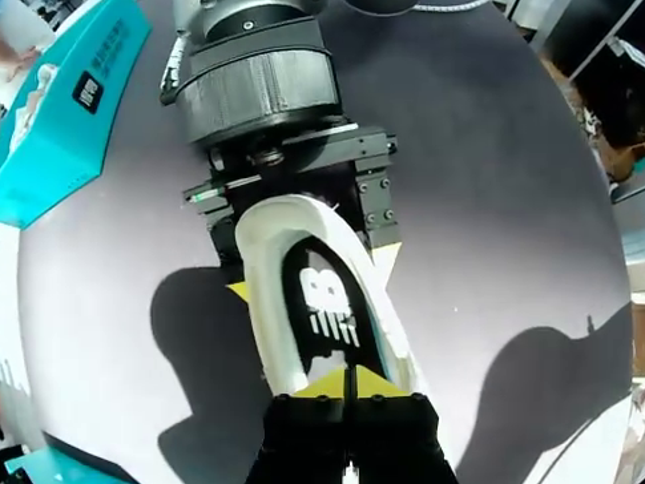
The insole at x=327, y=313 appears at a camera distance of 19.0 centimeters.
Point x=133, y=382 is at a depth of 22.6 centimeters.
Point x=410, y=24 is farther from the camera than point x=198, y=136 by 20.2 centimeters.
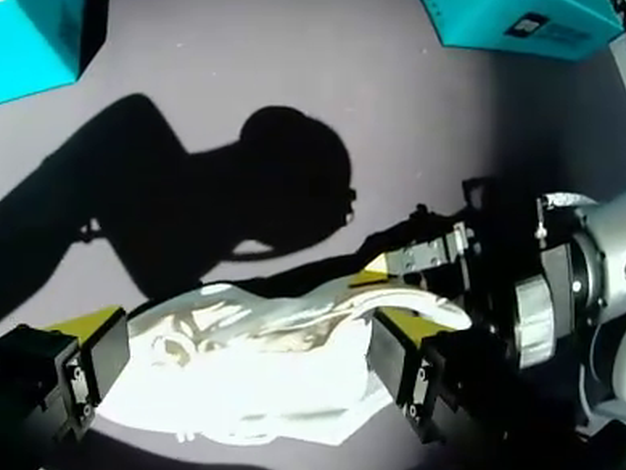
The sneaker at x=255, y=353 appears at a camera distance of 19.0 centimeters.
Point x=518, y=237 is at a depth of 36.1 centimeters.
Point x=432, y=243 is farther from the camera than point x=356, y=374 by 5.6 centimeters.
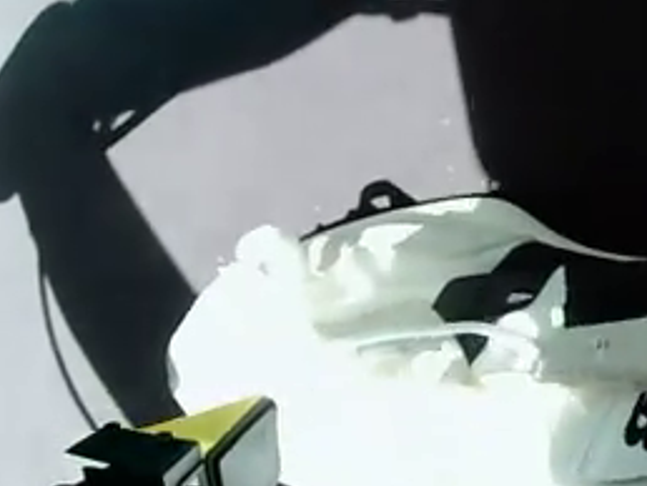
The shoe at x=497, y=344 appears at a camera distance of 13.3 centimeters.
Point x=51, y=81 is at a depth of 30.9 centimeters.
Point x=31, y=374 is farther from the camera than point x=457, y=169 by 13.6 centimeters.
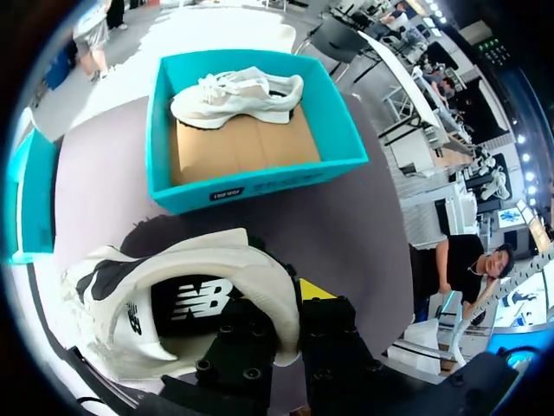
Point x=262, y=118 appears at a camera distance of 38.4 centimeters.
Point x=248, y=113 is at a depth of 36.7 centimeters.
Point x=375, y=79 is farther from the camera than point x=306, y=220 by 182.1 centimeters.
